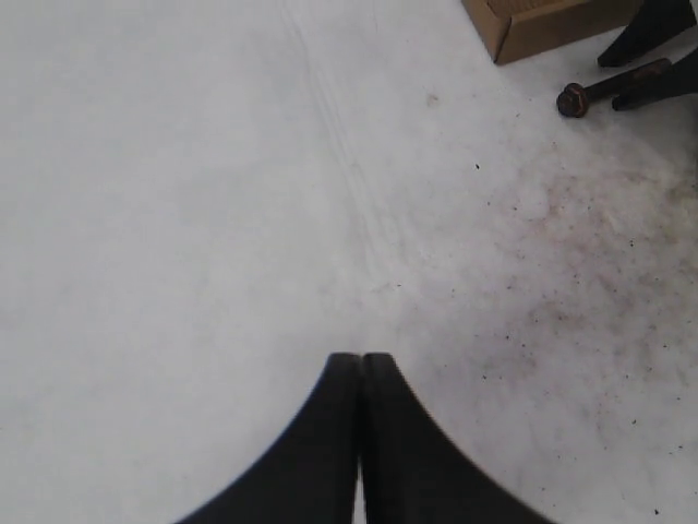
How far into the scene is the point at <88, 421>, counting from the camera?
The camera depth at the point at <88, 421> is 0.280 m.
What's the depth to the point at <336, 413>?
The depth of the point at <336, 413> is 0.088 m.
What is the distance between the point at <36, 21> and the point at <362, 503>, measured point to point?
The point at <362, 503> lies at a distance from the point at <36, 21> of about 0.405 m.
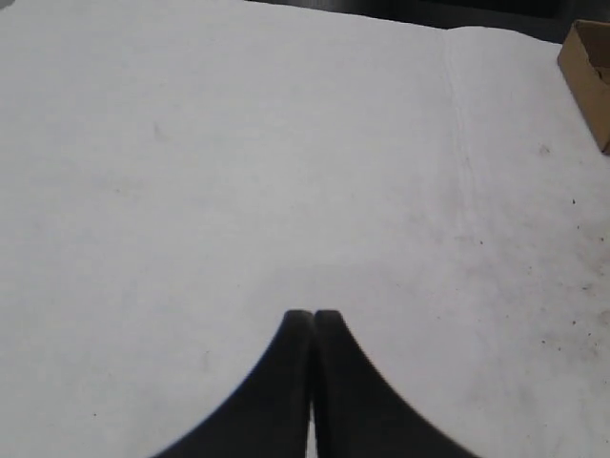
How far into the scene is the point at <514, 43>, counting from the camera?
The camera depth at the point at <514, 43> is 0.470 m.
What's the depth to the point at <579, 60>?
The depth of the point at <579, 60> is 0.405 m.
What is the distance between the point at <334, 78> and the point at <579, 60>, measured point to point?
The point at <579, 60> lies at a distance from the point at <334, 78> of about 0.211 m.
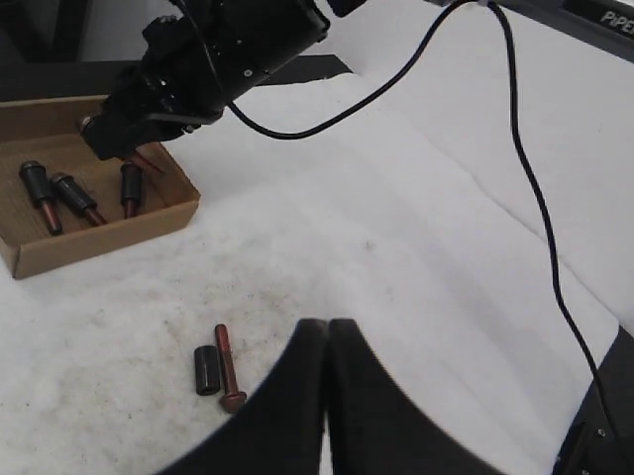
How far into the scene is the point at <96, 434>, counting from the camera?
The camera depth at the point at <96, 434> is 0.321 m.
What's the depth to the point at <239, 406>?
The depth of the point at <239, 406> is 0.374 m.
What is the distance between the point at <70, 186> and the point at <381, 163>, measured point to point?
The point at <381, 163> lies at a distance from the point at <70, 186> of about 0.439 m.
